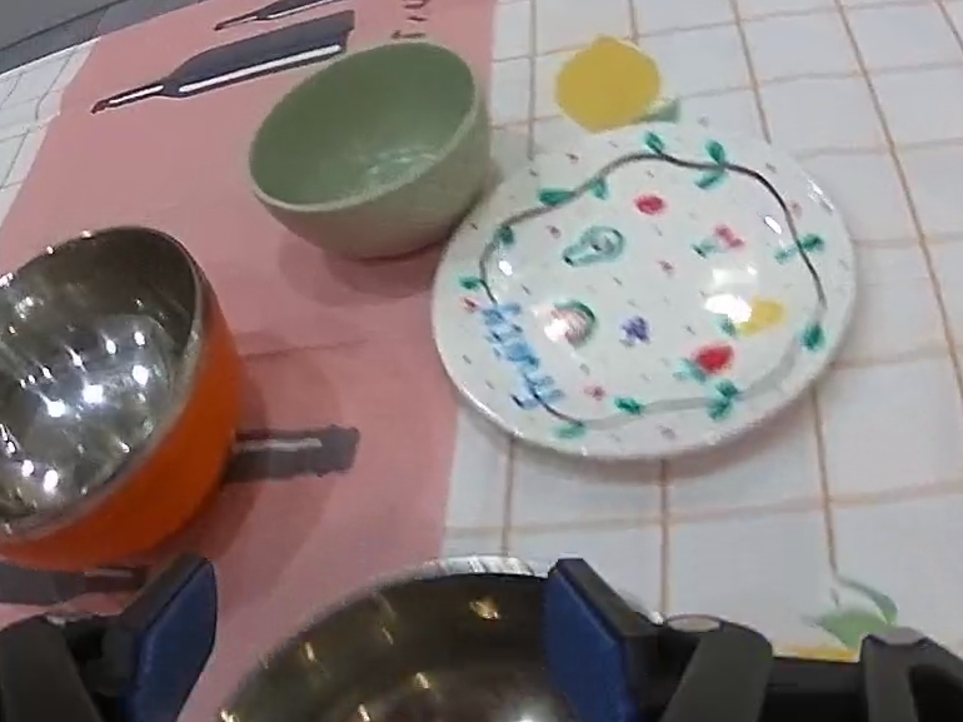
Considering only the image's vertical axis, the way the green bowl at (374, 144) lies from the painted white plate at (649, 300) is up.
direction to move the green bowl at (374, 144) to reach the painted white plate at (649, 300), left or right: right
